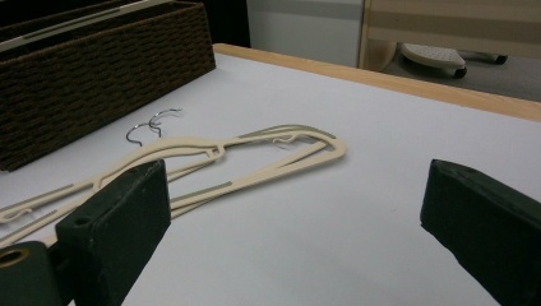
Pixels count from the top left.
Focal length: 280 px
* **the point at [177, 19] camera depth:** 18.1 in
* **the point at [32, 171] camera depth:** 14.0 in
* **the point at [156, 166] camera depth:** 3.3 in
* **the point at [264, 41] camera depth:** 67.7 in
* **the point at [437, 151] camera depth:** 12.2 in
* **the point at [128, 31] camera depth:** 15.9 in
